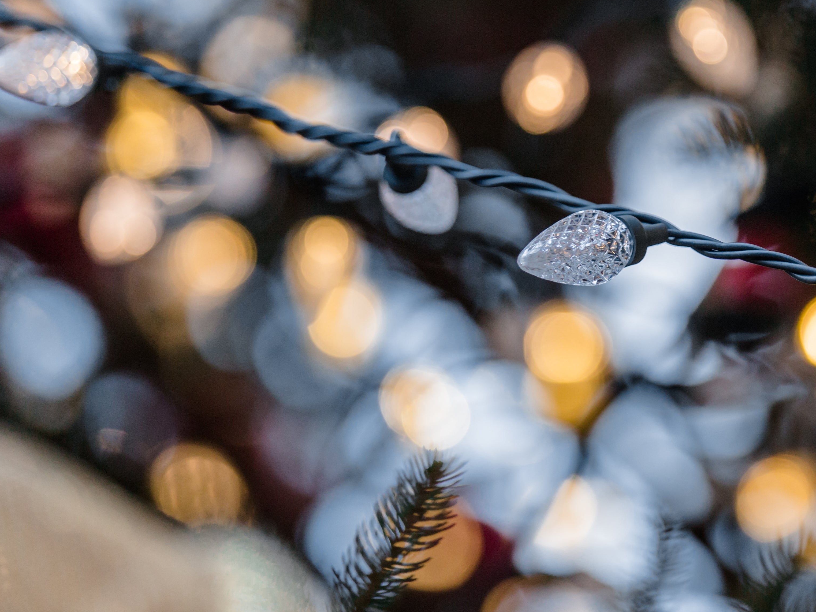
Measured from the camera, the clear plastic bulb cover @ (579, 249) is 14.5 cm away.
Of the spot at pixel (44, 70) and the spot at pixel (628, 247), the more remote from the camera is the spot at pixel (44, 70).
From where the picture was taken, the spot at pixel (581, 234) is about 14.5 cm away.
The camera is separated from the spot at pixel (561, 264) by 14.8 cm.
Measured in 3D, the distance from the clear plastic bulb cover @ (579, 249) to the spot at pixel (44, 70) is 14.2 cm.
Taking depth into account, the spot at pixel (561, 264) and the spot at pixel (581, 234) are 0.8 cm apart.
